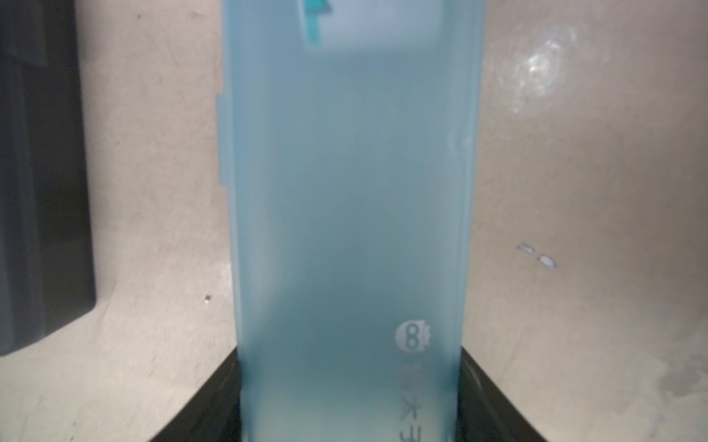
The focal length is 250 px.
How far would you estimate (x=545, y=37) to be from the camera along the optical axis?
0.286 ft

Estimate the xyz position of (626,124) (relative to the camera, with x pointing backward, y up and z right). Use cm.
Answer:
(-9.0, 3.2, 10.1)

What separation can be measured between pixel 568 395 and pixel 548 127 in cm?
10.3

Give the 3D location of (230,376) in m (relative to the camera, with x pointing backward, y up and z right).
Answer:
(-0.075, -0.044, -0.036)

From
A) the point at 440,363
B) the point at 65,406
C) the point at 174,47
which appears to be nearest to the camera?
the point at 440,363

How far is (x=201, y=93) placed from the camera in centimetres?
9.3

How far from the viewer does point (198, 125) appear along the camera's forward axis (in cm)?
9.5

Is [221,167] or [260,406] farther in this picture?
[221,167]

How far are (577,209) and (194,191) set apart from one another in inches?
5.84

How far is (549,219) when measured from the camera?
9.5 centimetres

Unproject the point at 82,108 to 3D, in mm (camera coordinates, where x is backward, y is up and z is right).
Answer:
(-95, 40, -102)

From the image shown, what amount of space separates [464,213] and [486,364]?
6.1 cm

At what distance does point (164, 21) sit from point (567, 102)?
0.149 m

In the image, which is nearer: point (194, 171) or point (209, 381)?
point (209, 381)

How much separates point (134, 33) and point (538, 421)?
217mm

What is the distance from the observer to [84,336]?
108 millimetres

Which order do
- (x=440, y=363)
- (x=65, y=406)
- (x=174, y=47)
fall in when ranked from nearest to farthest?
(x=440, y=363) < (x=174, y=47) < (x=65, y=406)

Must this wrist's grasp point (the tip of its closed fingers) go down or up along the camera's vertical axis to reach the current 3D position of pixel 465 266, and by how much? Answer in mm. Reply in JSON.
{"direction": "up", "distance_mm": 33}

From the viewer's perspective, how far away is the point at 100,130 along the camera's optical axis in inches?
3.78

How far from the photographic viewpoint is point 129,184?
0.098 m

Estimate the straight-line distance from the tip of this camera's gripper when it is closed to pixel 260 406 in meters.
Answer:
0.036

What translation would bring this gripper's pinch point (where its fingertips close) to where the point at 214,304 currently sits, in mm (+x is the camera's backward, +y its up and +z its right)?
(-9, 17, -58)

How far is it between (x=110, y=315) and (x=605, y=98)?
0.693 ft

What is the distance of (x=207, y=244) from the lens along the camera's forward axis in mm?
101

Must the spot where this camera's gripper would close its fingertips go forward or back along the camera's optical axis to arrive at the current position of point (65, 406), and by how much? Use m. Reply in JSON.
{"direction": "forward", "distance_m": 0.018}

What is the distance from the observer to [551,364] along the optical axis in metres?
0.103
